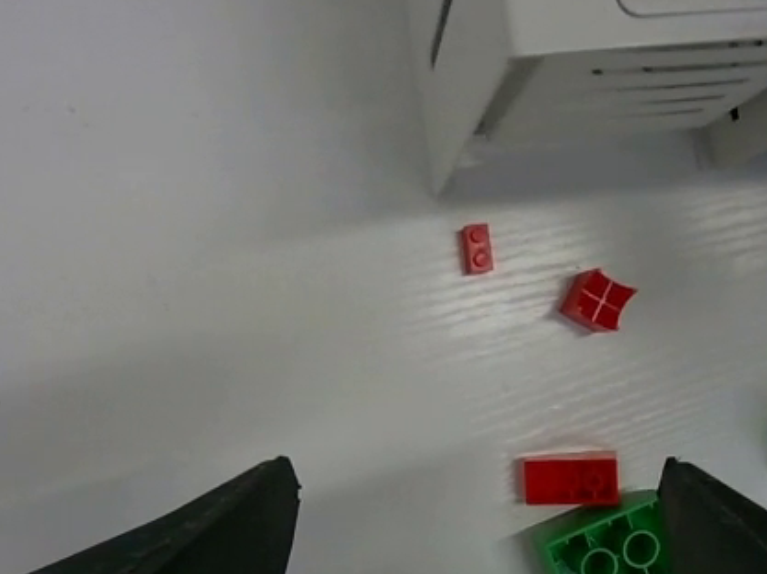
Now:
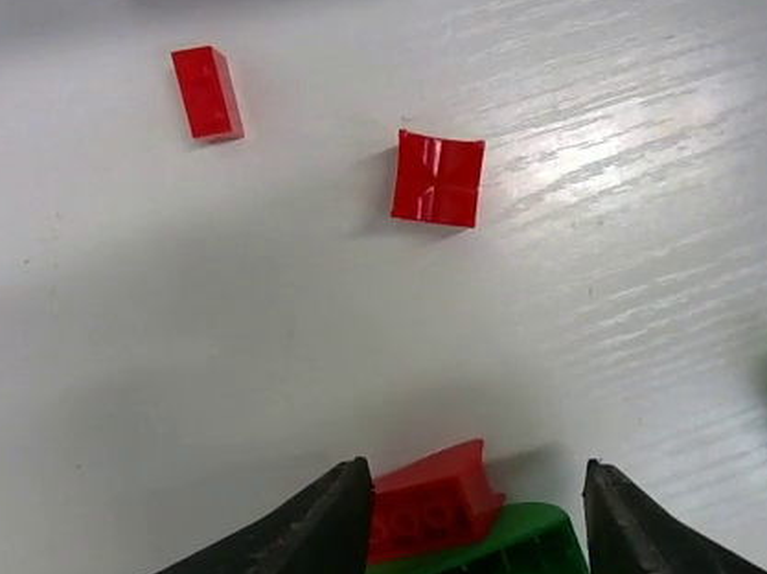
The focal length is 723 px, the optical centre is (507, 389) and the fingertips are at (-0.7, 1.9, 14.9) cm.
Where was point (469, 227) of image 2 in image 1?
[615, 330]
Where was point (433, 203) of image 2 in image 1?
[598, 314]
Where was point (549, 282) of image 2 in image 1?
[651, 364]
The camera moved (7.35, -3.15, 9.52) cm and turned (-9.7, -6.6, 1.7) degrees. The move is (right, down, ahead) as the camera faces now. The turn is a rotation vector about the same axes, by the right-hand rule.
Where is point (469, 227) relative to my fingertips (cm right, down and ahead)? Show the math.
In image 1: (615, 330)
Lens distortion: small
With the camera's turn undone = (615, 330) rotated by (9.7, 6.6, -1.7) degrees = (703, 196)
Disparity in x = 703 − 469 = 234 px
Pixels from centre = 703 − 507 = 196 px
Depth = (focal length × move right − pixels from centre × move ahead) / disparity = (723 × 7.35 − 196 × 9.52) / 234 = (5314.05 − 1865.92) / 234 = 3448.13 / 234 = 14.7 cm
Right of the camera = (x − centre x) × depth / focal length = (469 − 507) × 14.7 / 723 = -0.8 cm
Down from the camera = (y − centre y) × depth / focal length = (227 − 389) × 14.7 / 723 = -3.3 cm
From the fingertips = (right, down, depth) − fingertips = (-0.8, -3.3, 14.7) − (-0.7, 1.9, 14.9) = (-0.1, -5.2, -0.2) cm
Between the fingers? no
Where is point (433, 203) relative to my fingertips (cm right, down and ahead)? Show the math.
In image 1: (598, 314)
Lens distortion: small
With the camera's turn undone = (598, 314) rotated by (9.7, 6.6, -1.7) degrees = (685, 179)
Disparity in x = 685 − 433 = 252 px
Pixels from centre = 685 − 507 = 178 px
Depth = (focal length × move right − pixels from centre × move ahead) / disparity = (723 × 7.35 − 178 × 9.52) / 252 = (5314.05 − 1694.56) / 252 = 3619.49 / 252 = 14.4 cm
Right of the camera = (x − centre x) × depth / focal length = (433 − 507) × 14.4 / 723 = -1.5 cm
Down from the camera = (y − centre y) × depth / focal length = (203 − 389) × 14.4 / 723 = -3.7 cm
From the fingertips = (right, down, depth) − fingertips = (-1.5, -3.7, 14.4) − (-0.7, 1.9, 14.9) = (-0.8, -5.6, -0.5) cm
Between the fingers? no
